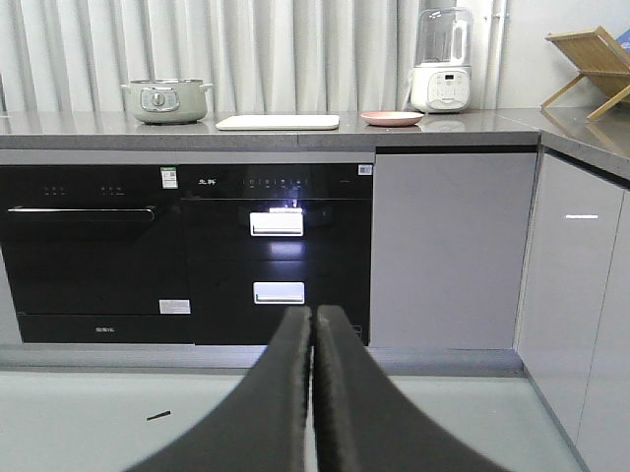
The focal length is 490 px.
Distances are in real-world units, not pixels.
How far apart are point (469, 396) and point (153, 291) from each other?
1065 mm

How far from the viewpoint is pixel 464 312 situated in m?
1.58

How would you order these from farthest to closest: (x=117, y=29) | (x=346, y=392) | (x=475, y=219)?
(x=117, y=29) → (x=475, y=219) → (x=346, y=392)

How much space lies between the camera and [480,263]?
1.52 m

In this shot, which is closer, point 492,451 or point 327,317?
point 327,317

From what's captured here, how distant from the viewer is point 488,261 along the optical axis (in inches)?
59.60

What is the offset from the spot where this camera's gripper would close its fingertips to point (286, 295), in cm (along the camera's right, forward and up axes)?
(-8.6, 149.7, -21.9)

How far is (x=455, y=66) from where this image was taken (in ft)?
5.70

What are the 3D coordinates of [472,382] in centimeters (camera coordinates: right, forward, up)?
(52.7, 161.5, -53.2)

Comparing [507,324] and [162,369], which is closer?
[507,324]

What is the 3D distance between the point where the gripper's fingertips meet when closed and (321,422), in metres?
0.03

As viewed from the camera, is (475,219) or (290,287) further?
(290,287)

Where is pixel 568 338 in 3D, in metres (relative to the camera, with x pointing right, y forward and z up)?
(0.640, 1.231, -0.296)

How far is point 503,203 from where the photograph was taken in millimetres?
1449

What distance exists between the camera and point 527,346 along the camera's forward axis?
4.958 feet

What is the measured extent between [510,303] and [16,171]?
1576 mm

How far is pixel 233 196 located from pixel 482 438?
1.00 m

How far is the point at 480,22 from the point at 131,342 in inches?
67.83

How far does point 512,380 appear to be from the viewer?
1.62 m

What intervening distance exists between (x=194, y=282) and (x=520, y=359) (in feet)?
3.62

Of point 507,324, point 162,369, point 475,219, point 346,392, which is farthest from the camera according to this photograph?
point 162,369

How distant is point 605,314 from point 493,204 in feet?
1.57

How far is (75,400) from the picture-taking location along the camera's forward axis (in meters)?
1.57

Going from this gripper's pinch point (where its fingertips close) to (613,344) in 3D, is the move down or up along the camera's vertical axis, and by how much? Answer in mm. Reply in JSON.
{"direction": "down", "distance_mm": 229}

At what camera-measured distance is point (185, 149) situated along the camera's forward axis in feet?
4.73

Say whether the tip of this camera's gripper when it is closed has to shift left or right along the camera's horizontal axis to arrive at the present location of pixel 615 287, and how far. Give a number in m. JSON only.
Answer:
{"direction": "right", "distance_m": 0.626}

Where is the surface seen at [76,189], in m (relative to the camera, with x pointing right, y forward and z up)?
(-0.719, 1.496, 0.096)
